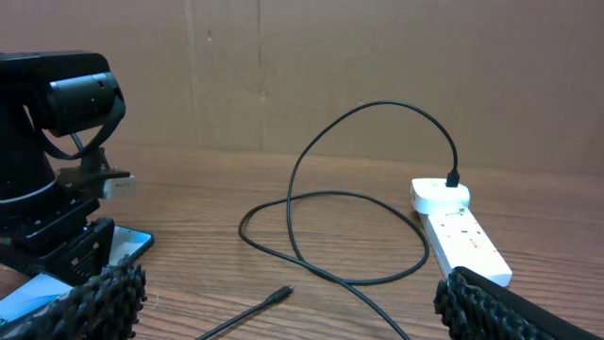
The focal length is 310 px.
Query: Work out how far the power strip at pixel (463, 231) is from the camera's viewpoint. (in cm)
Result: Roughly 36.4 cm.
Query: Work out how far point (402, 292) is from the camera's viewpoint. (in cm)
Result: Roughly 31.5 cm.
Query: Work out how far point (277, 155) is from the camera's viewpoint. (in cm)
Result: Roughly 63.3 cm.
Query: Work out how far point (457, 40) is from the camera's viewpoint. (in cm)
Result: Roughly 51.0 cm.
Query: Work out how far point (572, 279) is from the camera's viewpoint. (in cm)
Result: Roughly 33.1 cm.
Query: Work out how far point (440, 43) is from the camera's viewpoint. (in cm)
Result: Roughly 51.6 cm.
